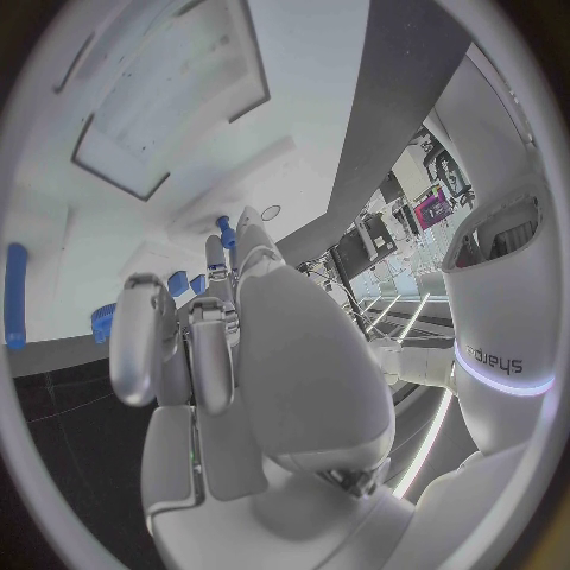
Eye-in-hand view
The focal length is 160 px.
[request] Which is closest to the camera between the surface at [179, 254] and the surface at [330, 115]?
[A] the surface at [330, 115]
[B] the surface at [179, 254]
[reply] A
[request] The surface at [391, 160] from the surface at [179, 254], distance?
[A] 21.6 inches
[B] 11.8 inches
[C] 6.4 inches
[D] 39.6 inches
[reply] B
[request] How far is the surface at [204, 179] from me, looking through this camera?
[A] 1.9 inches
[B] 3.3 inches
[reply] B
[request] Distance of the surface at [192, 215] from the lens?
[A] 1.9 inches
[B] 4.1 inches
[C] 8.7 inches
[D] 0.9 inches
[reply] B
